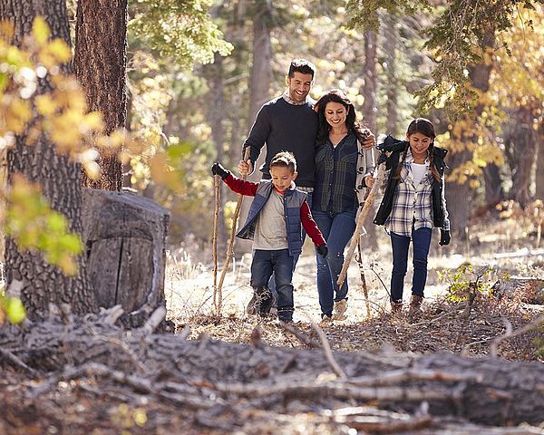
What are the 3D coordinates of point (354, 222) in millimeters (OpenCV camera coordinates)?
(727, 44, 13976)

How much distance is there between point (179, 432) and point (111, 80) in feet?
24.0

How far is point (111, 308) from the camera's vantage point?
28.9 feet

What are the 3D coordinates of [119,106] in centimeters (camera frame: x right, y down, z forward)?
(-129, -93, 1328)

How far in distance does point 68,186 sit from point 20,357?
110 centimetres

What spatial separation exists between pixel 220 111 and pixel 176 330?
29.9 meters

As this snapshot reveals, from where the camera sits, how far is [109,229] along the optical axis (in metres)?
9.30

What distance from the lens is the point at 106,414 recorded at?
6555mm

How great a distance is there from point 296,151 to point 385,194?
87 cm

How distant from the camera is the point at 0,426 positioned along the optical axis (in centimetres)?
605

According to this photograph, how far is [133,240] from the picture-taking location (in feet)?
30.5

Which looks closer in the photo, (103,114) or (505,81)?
(103,114)

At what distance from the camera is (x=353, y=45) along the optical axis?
3506cm

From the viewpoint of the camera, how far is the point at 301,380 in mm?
7082

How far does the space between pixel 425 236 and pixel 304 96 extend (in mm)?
1610

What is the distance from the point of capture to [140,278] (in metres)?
9.22

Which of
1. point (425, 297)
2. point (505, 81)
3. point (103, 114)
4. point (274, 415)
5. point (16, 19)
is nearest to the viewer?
point (274, 415)

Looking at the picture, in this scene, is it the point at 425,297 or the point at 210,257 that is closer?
the point at 425,297

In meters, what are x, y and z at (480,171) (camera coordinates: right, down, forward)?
(3.99, -0.88, 30.25)

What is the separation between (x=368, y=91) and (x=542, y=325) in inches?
710

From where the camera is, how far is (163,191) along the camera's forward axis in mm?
48798

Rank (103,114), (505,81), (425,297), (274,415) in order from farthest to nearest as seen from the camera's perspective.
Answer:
(505,81), (425,297), (103,114), (274,415)
